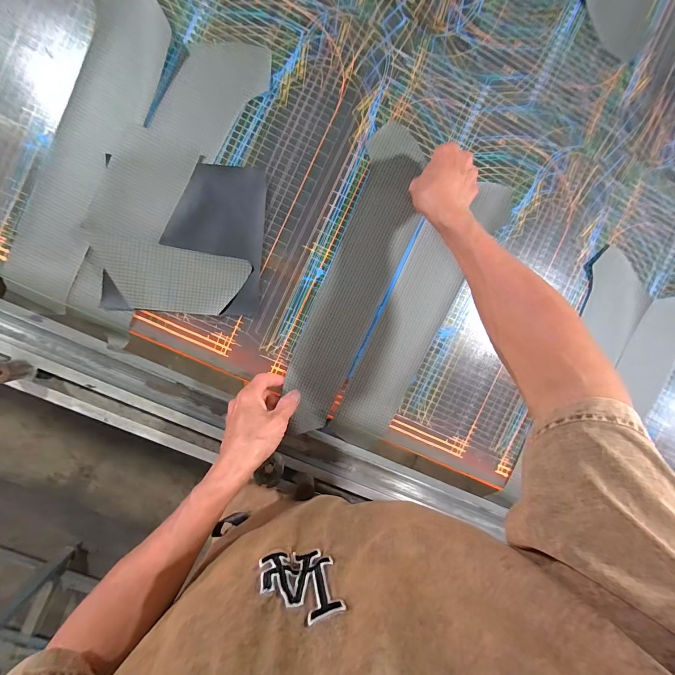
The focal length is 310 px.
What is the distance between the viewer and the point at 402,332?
459mm

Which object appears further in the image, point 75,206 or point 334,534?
point 75,206

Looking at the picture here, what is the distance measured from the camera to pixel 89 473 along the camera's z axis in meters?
1.114

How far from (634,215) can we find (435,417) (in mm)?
441

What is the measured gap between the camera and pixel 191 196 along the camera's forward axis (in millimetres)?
410

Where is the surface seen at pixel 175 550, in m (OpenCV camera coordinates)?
(-0.150, 0.197, 0.288)

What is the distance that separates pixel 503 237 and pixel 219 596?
538mm

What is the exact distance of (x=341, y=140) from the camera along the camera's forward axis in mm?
428

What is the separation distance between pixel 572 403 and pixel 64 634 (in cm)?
44.6

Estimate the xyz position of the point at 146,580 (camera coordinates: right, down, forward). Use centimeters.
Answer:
(-16.9, 21.5, 27.4)

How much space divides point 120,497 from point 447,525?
1186 mm

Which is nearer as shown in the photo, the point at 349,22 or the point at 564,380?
the point at 564,380

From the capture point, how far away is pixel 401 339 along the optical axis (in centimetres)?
46.0

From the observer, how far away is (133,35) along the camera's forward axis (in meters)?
0.382

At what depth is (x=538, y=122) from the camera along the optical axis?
456 mm

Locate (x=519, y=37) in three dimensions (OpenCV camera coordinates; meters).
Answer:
(0.261, -0.430, 0.445)

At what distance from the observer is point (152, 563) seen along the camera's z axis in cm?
28.1

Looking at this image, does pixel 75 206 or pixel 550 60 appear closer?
pixel 75 206

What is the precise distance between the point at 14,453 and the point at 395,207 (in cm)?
149.3

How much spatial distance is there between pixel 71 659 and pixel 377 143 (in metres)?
0.603

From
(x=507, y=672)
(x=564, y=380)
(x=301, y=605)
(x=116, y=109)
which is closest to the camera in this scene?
(x=507, y=672)

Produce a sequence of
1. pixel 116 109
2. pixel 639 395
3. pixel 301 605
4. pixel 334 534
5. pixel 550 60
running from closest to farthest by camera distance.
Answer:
pixel 301 605 → pixel 334 534 → pixel 116 109 → pixel 550 60 → pixel 639 395

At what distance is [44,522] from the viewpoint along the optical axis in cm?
107.9
